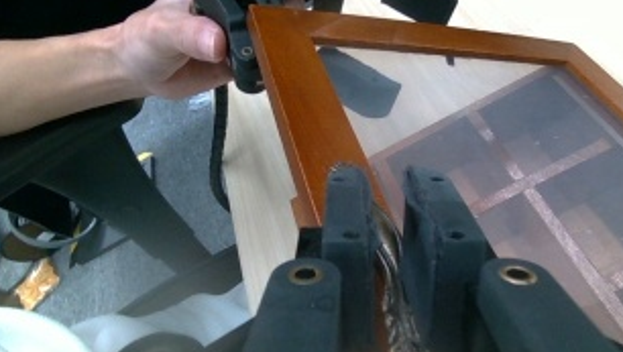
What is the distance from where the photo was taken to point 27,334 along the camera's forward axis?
1.279ft

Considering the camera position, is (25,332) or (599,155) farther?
(25,332)

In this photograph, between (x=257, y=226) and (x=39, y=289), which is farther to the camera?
(x=39, y=289)

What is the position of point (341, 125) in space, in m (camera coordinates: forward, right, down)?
(0.166, 0.011, -0.019)

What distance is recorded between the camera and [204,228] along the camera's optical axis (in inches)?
60.35

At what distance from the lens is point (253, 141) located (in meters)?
0.429

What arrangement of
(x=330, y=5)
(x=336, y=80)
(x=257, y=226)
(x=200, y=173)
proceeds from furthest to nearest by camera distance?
(x=200, y=173), (x=257, y=226), (x=330, y=5), (x=336, y=80)

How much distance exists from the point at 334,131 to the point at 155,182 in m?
1.737

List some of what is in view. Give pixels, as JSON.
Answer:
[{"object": "small ornate metal handle", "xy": [393, 277]}]

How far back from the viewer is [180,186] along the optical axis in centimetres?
170.4

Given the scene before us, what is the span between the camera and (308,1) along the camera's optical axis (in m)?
0.272

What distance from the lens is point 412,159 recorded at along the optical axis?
17.3cm

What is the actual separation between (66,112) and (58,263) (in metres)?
1.712

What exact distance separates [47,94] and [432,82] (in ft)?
1.010

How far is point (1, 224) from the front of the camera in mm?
1705

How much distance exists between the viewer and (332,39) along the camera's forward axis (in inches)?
7.93

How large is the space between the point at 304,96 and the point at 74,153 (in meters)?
0.359

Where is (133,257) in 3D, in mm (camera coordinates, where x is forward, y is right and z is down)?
(1673, -648, 299)
